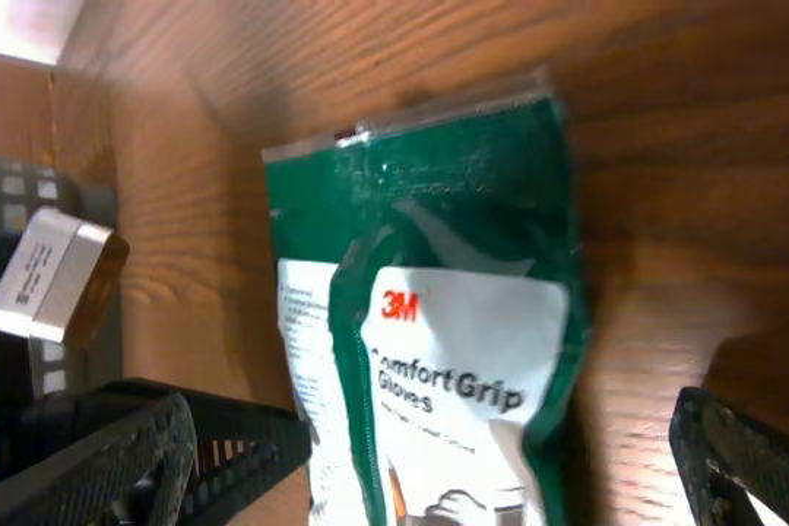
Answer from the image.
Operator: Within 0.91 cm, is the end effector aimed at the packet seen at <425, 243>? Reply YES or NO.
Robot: NO.
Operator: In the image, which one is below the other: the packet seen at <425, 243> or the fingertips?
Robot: The fingertips.
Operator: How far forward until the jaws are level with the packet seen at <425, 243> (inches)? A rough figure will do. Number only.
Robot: 2
